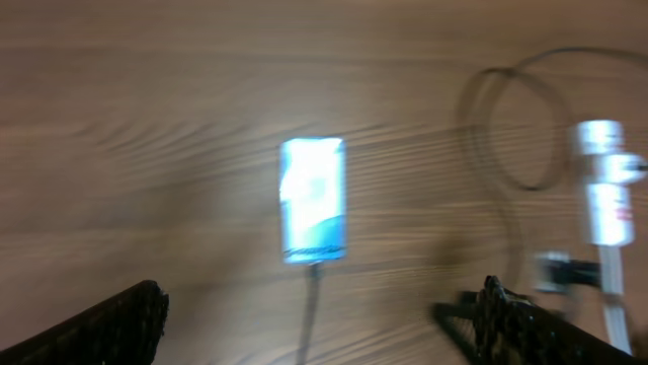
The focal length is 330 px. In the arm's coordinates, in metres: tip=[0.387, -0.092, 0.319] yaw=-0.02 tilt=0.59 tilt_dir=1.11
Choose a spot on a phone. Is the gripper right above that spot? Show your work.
Phone: pixel (311, 161)
Going straight down, the gripper lands at: (251, 227)
Gap right in the image ≈ 0.073 m
Gap up in the image ≈ 0.085 m
Image right, in the arm's axes = (cos(yaw), sin(yaw)) = (cos(-0.02), sin(-0.02)) = (1.000, -0.020)
Image up, in the arm's axes = (-sin(yaw), cos(yaw)) = (0.020, 1.000)
Move = gap right × image right + gap up × image up = 0.073 × (1.000, -0.020) + 0.085 × (0.020, 1.000) = (0.075, 0.084) m
Target = tip + move = (0.387, -0.092) + (0.075, 0.084) = (0.462, -0.008) m
Distance to move = √(0.075² + 0.084²) = 0.113 m
Lined up (within 0.02 m)? 0.113 ≥ 0.02, so no
